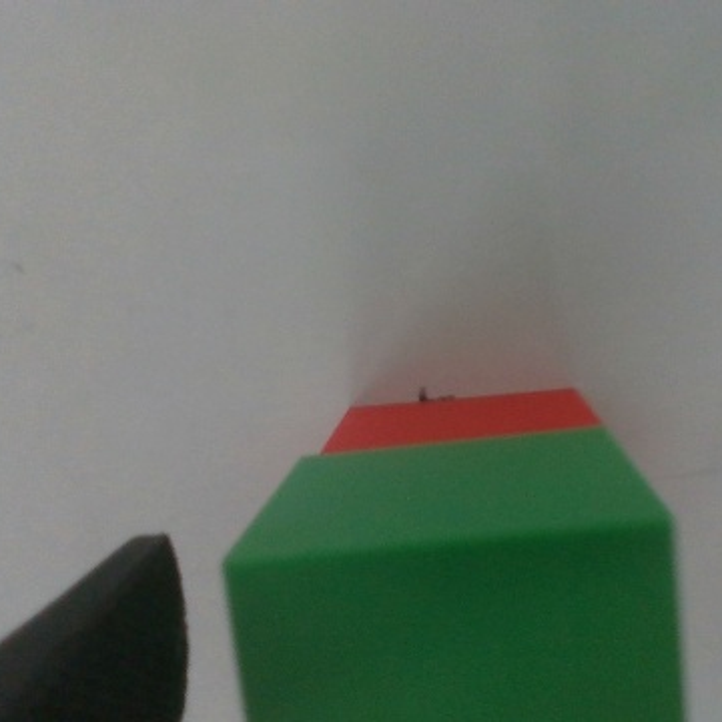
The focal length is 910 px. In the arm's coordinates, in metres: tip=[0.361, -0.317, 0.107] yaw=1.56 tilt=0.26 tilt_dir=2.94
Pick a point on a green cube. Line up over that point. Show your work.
Green cube: at (460, 582)
Where the gripper would land: (469, 597)
Offset right in the image ≈ -0.002 m
Offset up in the image ≈ 0.009 m
Image right, in the arm's axes = (cos(yaw), sin(yaw)) = (cos(1.56), sin(1.56)) = (0.011, 1.000)
Image up, in the arm's axes = (-sin(yaw), cos(yaw)) = (-1.000, 0.011)
Move = offset right * image right + offset up * image up = -0.002 * (0.011, 1.000) + 0.009 * (-1.000, 0.011) = (-0.009, -0.002) m
Goal = tip + move = (0.361, -0.317) + (-0.009, -0.002) = (0.352, -0.319) m
Length of the move = sqrt((-0.009)^2 + (-0.002)^2) = 0.009 m
Lined up to begin with (within 0.02 m)? 0.009 < 0.02, so yes
